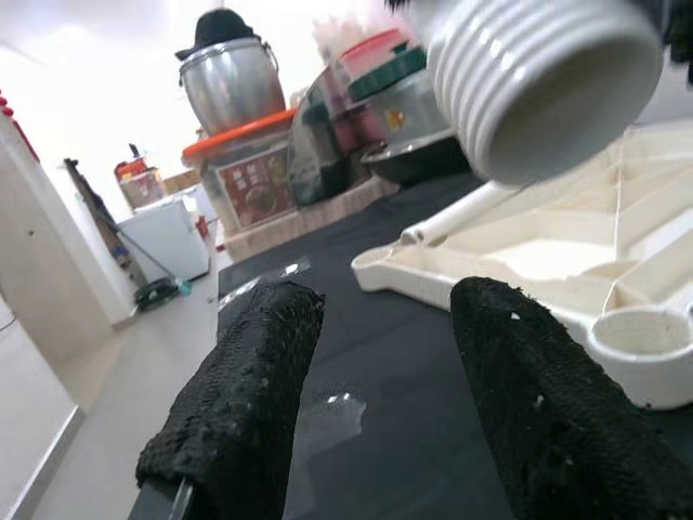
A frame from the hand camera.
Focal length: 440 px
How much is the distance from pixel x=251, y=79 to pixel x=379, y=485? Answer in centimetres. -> 114.7 centimetres
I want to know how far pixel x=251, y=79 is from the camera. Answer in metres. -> 1.194 metres
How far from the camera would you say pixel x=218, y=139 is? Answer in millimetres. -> 1192 millimetres
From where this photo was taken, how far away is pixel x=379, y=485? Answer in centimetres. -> 28.1 centimetres
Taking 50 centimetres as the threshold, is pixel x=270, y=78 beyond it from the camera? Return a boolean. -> true
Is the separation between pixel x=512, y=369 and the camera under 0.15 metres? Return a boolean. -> true
